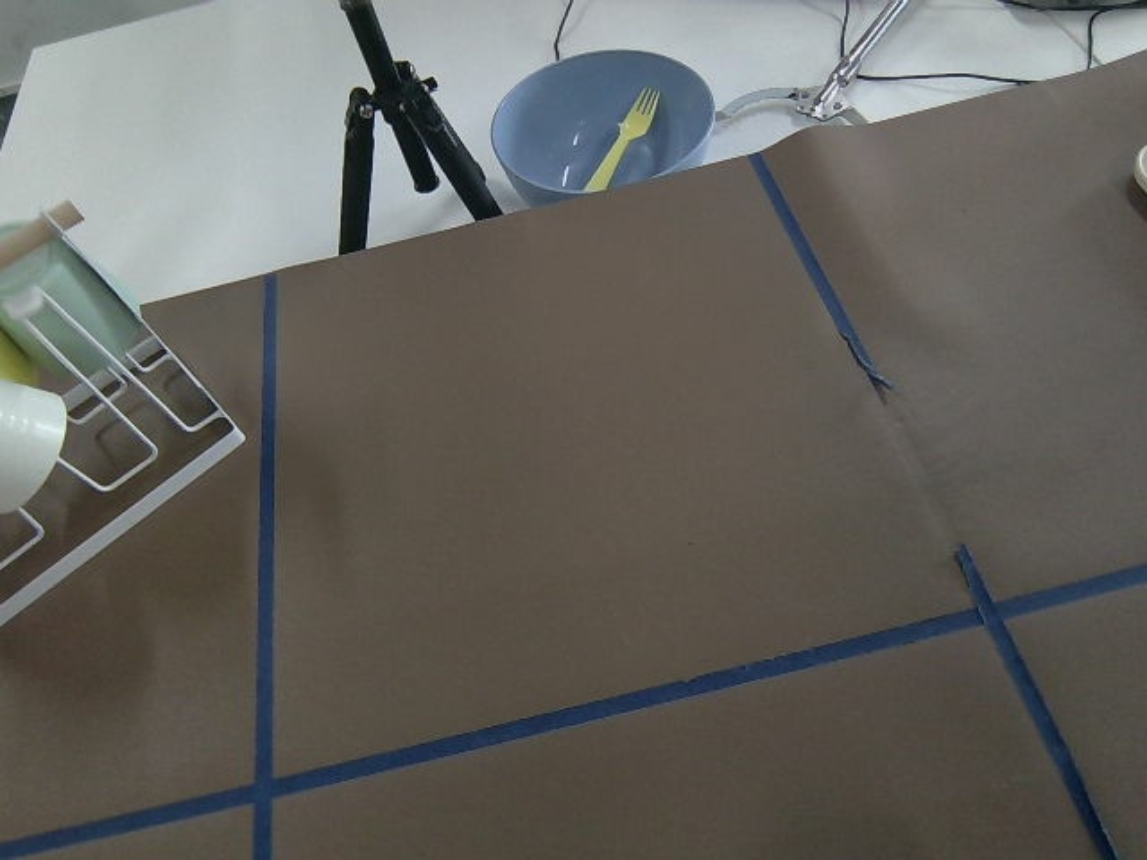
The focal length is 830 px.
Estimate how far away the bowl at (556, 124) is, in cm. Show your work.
Actual size: about 19.6 cm
Opposite edges: (493, 147), (710, 92)
Apparent size = sqrt((710 - 493)^2 + (147 - 92)^2) = 224 px
Distance = focal length * actual size / apparent size = 830 * 19.6 / 224 = 72.6 cm
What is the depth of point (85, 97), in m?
1.04
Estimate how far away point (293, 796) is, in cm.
44.4
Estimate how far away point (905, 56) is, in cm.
86.3
